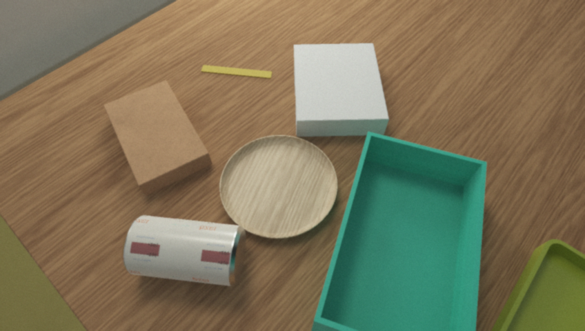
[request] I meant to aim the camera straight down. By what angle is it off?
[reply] 32 degrees
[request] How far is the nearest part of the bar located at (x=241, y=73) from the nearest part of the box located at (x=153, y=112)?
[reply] 6.2 cm
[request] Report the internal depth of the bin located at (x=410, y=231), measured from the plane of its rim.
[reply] 5.7 cm
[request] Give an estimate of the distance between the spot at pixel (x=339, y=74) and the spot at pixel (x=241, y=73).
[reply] 16.3 cm
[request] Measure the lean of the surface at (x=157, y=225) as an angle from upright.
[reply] 64 degrees
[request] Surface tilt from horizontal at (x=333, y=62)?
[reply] 0 degrees
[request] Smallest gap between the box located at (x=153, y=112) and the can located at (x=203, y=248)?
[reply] 5.2 cm
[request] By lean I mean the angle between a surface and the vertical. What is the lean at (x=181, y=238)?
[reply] 88 degrees
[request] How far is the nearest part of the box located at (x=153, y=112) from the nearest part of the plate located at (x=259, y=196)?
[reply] 2.4 cm
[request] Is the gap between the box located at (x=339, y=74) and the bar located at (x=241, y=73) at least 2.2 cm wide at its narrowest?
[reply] Yes
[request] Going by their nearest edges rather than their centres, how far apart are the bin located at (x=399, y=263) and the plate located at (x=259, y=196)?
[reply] 1.7 cm
